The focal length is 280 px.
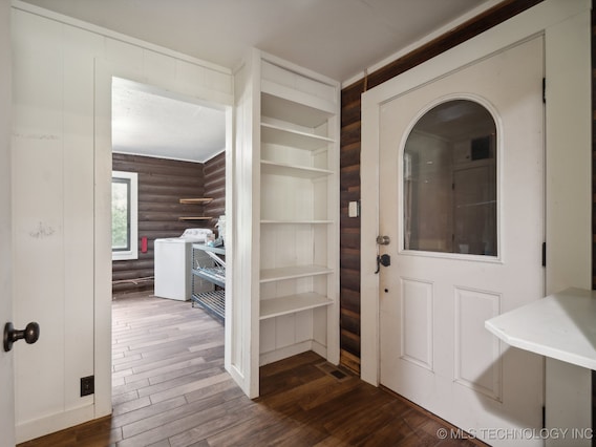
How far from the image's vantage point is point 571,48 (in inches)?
49.1

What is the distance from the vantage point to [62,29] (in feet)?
5.21

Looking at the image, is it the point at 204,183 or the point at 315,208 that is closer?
the point at 315,208

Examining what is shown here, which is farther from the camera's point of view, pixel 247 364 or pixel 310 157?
pixel 310 157

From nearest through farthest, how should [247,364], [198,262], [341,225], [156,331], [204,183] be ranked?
1. [247,364]
2. [341,225]
3. [156,331]
4. [198,262]
5. [204,183]

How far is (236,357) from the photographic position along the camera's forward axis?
2.17 m

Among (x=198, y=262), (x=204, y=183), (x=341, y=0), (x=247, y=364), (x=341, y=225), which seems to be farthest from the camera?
(x=204, y=183)

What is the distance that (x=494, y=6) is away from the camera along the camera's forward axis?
1510mm

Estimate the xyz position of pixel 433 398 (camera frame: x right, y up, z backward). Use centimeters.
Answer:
(85, -110, -176)

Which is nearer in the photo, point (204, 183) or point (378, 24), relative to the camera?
point (378, 24)

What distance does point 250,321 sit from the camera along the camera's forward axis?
1.93 m

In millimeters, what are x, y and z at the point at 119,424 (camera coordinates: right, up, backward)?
(-1086, -1218, -1657)

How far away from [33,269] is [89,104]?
3.35 feet

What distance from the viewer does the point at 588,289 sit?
1.20 m

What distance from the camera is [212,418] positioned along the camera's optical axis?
1.73 m

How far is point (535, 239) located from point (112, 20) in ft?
8.63

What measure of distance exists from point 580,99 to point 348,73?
58.6 inches

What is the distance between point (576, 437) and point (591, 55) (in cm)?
162

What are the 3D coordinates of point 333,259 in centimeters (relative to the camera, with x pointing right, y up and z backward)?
(30, -31, -240)

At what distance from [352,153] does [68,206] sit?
1.99 metres

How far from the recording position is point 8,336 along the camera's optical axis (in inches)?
25.5

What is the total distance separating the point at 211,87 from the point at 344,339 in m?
2.31

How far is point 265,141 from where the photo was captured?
240 cm
